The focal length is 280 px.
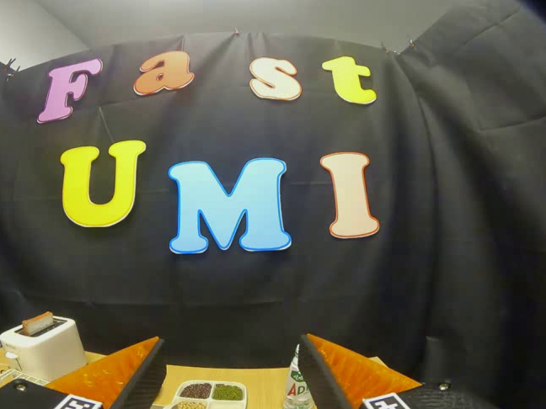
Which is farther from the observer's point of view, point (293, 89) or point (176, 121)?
point (293, 89)

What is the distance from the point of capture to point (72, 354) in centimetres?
44.0

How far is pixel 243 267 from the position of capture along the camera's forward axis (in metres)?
0.76

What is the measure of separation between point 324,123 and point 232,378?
0.90 metres

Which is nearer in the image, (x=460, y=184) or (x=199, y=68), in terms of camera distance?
(x=460, y=184)

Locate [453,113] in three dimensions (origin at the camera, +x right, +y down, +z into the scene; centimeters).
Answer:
(62.2, -37.1, 74.1)

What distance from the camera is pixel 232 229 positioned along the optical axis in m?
0.77

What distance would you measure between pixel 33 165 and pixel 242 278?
2.864 ft

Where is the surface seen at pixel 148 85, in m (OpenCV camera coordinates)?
(-0.410, -0.491, 0.809)

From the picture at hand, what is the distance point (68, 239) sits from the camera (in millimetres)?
693

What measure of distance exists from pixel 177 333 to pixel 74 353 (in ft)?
1.06

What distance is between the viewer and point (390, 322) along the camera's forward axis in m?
0.77

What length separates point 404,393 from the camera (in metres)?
0.07

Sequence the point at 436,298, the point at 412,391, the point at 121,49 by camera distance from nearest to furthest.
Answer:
the point at 412,391, the point at 436,298, the point at 121,49

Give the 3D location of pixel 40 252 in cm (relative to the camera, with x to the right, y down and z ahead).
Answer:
(-76.6, 16.4, 66.6)

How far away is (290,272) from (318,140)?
0.47 meters

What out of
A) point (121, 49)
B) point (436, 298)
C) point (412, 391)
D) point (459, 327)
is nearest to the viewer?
point (412, 391)

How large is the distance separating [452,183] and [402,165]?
189 millimetres

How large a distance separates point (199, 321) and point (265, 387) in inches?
12.02

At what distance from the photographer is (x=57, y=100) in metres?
0.74

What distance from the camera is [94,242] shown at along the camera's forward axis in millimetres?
707

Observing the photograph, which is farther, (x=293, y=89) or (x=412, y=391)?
(x=293, y=89)

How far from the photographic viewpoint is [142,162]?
30.21 inches
